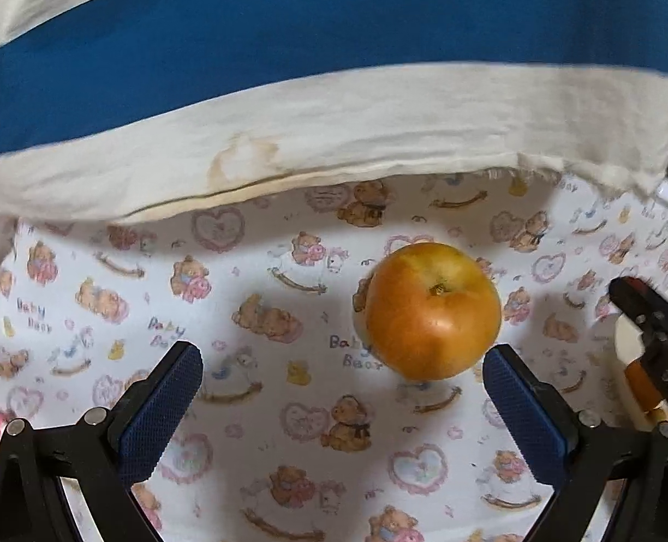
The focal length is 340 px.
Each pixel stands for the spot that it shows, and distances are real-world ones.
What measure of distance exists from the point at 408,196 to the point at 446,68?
4.13 inches

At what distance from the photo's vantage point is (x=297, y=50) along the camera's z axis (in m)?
0.102

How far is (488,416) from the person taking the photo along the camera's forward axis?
0.196m

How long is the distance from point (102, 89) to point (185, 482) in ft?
0.630

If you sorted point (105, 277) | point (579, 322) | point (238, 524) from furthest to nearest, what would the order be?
1. point (579, 322)
2. point (105, 277)
3. point (238, 524)

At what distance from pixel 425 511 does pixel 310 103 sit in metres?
0.206

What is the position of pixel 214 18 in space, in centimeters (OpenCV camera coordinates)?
(-4.6, -9.3, 9.3)

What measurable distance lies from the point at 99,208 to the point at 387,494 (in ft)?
0.651

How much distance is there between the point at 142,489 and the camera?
5.07 inches

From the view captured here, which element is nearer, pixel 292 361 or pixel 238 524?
pixel 238 524

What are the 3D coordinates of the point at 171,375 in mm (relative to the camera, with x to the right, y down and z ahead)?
(-48, 32, 88)

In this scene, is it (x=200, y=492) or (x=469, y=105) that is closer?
(x=469, y=105)

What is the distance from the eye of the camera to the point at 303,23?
0.318 ft

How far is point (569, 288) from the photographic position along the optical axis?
0.861 feet

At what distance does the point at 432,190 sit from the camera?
204 mm

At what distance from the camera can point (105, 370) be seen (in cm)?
18.6

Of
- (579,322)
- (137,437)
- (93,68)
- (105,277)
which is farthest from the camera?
(579,322)

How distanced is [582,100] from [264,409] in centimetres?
22.3

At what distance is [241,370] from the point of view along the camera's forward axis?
0.671 feet

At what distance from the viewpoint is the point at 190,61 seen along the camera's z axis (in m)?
0.101

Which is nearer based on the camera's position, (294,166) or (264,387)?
(294,166)

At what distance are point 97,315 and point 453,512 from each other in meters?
0.275

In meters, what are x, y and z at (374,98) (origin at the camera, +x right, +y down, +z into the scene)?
(0.015, -0.064, 0.113)
